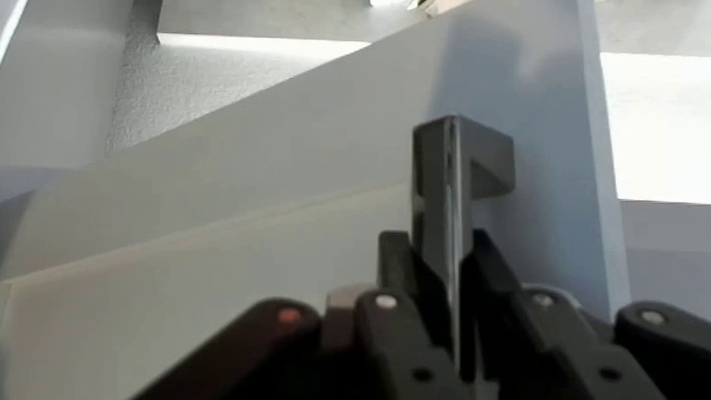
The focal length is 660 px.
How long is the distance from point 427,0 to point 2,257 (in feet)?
1.849

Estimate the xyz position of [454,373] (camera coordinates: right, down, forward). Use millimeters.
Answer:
(14, 26, 99)

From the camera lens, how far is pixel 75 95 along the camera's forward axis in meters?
0.645

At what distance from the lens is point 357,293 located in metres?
0.139

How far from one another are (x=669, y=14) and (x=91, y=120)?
73.4cm

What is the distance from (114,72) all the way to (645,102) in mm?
660

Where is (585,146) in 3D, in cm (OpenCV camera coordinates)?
(5.9, -1.4, 17.6)

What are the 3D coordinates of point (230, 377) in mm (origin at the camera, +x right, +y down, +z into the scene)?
(-20, 28, 102)

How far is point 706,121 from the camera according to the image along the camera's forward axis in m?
0.854

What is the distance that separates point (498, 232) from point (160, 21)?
77.5cm

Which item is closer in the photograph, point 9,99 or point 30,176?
point 30,176

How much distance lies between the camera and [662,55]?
866mm

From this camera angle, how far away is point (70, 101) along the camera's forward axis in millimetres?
629

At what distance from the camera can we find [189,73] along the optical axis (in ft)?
2.756

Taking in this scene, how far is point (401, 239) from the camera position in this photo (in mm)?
158

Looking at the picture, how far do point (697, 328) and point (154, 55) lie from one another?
32.31 inches

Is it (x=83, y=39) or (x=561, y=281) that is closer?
(x=561, y=281)

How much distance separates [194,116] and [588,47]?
0.689 metres

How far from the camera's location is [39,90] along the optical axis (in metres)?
0.554

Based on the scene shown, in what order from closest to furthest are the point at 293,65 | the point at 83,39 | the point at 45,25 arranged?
the point at 45,25, the point at 83,39, the point at 293,65

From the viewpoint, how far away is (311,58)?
861 mm

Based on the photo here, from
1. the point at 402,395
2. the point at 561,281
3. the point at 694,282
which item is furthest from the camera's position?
the point at 694,282
